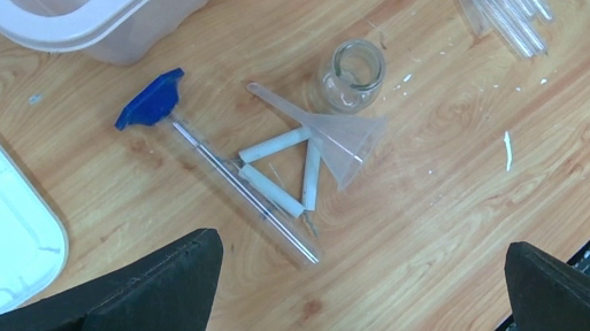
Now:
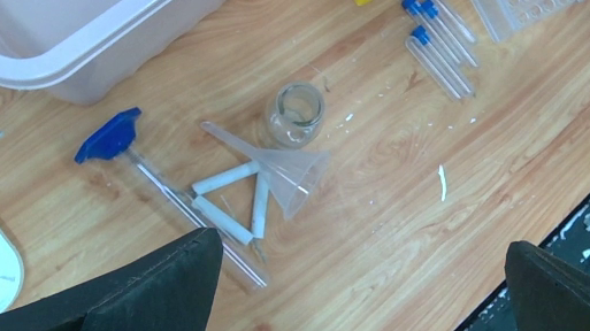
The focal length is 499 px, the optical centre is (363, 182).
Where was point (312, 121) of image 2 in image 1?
[370, 84]
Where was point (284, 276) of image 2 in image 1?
[337, 250]
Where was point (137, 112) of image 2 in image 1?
[179, 73]
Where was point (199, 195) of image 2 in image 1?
[246, 164]
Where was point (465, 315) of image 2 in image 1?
hidden
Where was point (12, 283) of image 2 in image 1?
[56, 255]
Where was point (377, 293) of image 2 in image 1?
[435, 270]
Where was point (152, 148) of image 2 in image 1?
[196, 113]
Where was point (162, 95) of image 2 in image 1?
[206, 54]
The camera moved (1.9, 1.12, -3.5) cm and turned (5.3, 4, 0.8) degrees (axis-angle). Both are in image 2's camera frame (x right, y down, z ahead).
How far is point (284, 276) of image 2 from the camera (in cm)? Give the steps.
Match in image 1: (337, 250)
Lens distortion: small
With the camera's turn undone = (337, 250) rotated by (-5.3, -4, -0.8) degrees = (302, 299)
Parallax in y = 299 - 276 = 23 px
Pixels from centre = 299 - 182 = 117 px
Depth = (focal length * move down - pixels from centre * move ahead) / parallax = (499 * 1.12 - 117 * (-3.5)) / 23 = (558.88 - (-409.5)) / 23 = 968.38 / 23 = 42.1 cm
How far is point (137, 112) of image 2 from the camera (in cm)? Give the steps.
Match in image 1: (179, 73)
Lens distortion: small
With the camera's turn undone = (179, 73) rotated by (-5.3, -4, -0.8) degrees = (140, 121)
Parallax in y = 121 - 112 = 9 px, too small to triangulate
Estimated depth ~ 36.5 cm
